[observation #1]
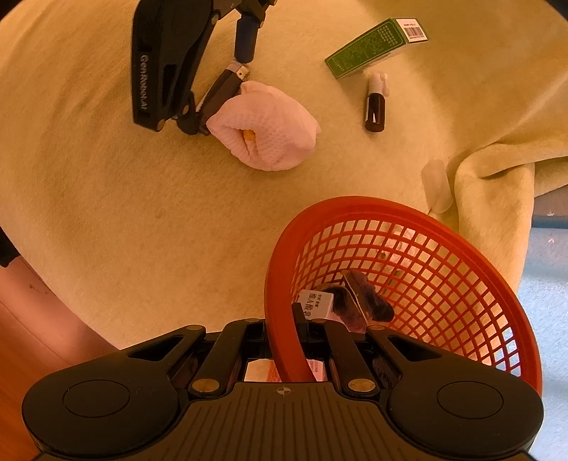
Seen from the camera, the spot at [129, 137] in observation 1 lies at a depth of 171 mm.
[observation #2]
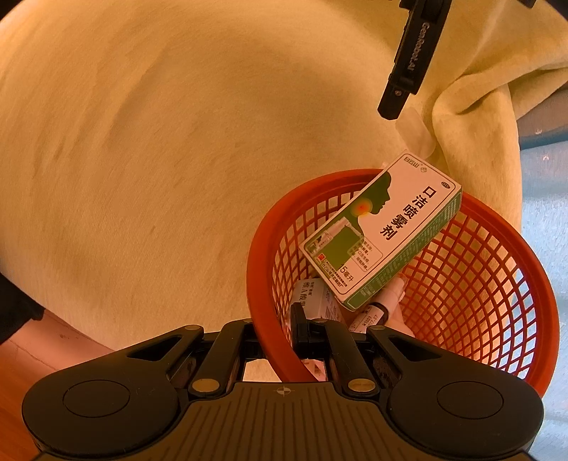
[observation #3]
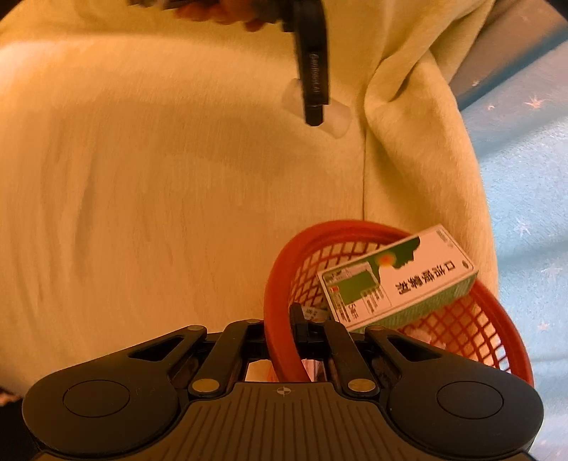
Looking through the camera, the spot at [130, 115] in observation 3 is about 237 mm away.
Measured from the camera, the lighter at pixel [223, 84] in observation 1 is 181 mm away.
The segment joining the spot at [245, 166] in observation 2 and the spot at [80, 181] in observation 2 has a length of 177 mm.
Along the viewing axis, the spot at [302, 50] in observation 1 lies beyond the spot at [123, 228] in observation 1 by 48 mm.
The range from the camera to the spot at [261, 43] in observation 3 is 272 mm.
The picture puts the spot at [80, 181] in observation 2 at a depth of 213 mm.
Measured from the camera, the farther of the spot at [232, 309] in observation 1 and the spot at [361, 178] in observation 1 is the spot at [361, 178] in observation 1.
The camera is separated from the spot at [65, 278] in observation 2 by 205 mm.
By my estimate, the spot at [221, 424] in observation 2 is 41 mm from the camera.
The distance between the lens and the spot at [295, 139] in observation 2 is 290 mm.
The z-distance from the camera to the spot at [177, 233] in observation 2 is 243 mm.
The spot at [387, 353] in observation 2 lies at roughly 62 mm from the camera.
